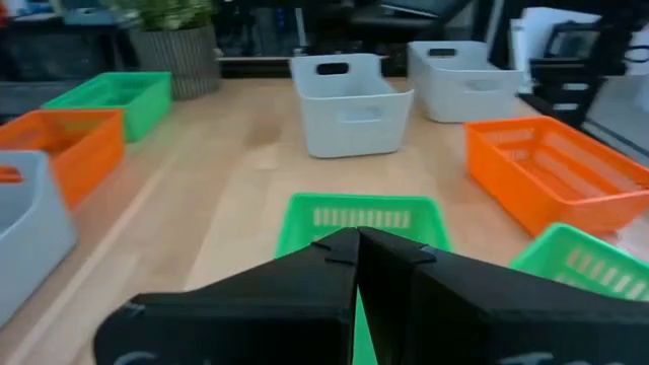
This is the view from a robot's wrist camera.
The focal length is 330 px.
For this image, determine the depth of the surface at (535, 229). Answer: ~11.6 in.
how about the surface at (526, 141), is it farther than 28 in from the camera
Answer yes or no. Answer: No.
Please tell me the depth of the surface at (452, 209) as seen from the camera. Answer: ~13.4 in.
